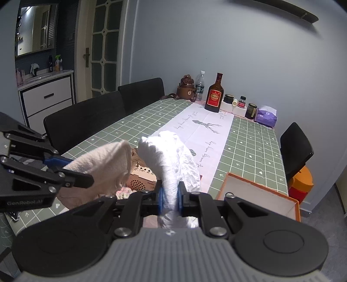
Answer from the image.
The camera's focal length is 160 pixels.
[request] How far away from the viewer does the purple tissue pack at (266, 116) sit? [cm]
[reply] 93.9 cm.
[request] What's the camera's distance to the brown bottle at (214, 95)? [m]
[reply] 0.954 m or so.
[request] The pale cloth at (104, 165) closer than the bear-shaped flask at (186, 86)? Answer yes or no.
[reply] Yes
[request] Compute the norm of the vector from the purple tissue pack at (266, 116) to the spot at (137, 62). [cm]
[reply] Roughly 110.1 cm.
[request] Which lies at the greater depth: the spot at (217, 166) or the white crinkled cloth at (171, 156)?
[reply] The spot at (217, 166) is deeper.
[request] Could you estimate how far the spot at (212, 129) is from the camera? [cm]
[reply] About 79.8 cm.
